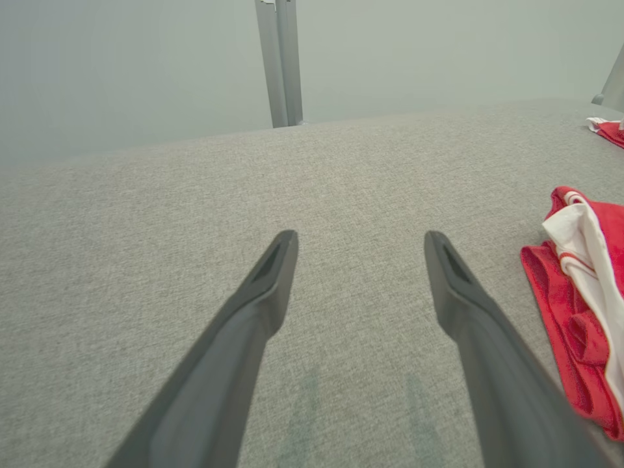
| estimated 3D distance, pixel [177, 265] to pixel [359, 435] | 137 mm |
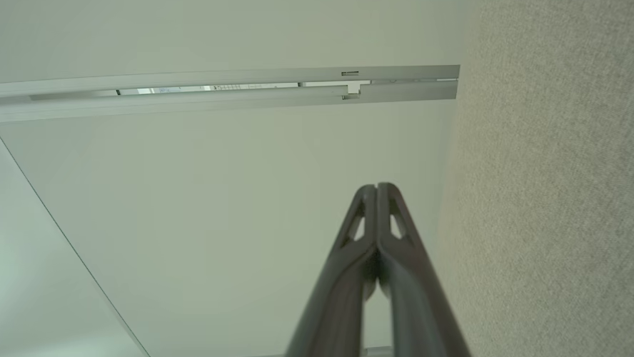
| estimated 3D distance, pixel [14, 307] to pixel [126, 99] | 895 mm |
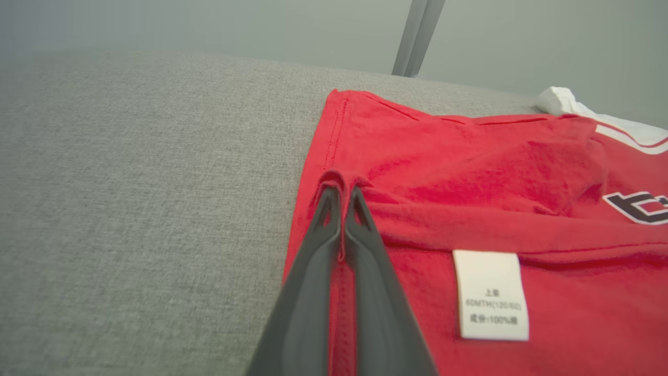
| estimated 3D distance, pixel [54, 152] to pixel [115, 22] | 501 mm |
